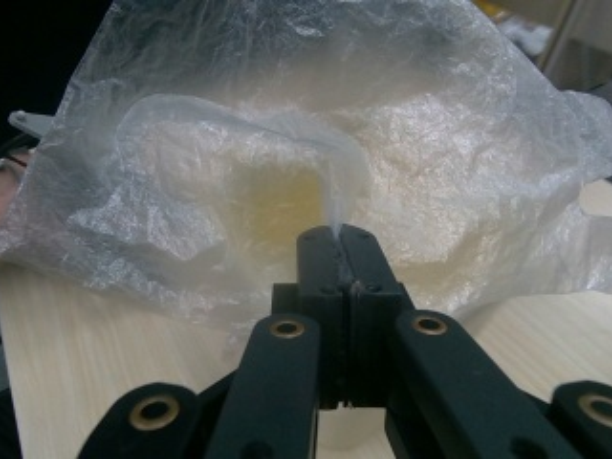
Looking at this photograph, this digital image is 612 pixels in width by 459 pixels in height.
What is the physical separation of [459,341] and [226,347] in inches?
11.05

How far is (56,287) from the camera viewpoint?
1.190 ft

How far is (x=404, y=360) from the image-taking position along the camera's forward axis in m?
0.070

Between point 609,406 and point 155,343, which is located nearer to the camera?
point 609,406

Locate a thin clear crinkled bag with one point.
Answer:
[291,163]

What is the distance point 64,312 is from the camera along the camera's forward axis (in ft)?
1.137

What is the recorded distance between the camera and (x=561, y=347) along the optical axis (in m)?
0.333

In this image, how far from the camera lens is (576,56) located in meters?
1.589

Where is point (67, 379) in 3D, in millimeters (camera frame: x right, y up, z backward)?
(-181, -114, -308)

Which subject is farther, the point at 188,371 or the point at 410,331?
the point at 188,371

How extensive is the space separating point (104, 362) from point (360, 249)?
0.291 m

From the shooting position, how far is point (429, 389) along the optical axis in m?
0.061

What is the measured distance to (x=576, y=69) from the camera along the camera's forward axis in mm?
1654

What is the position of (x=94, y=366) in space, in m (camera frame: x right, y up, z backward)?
(-0.164, -0.106, -0.316)

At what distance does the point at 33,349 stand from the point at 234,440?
13.87 inches

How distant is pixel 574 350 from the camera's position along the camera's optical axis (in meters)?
0.331

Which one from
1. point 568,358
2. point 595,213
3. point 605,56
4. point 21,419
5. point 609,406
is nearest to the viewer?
point 609,406

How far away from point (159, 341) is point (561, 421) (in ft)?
1.045
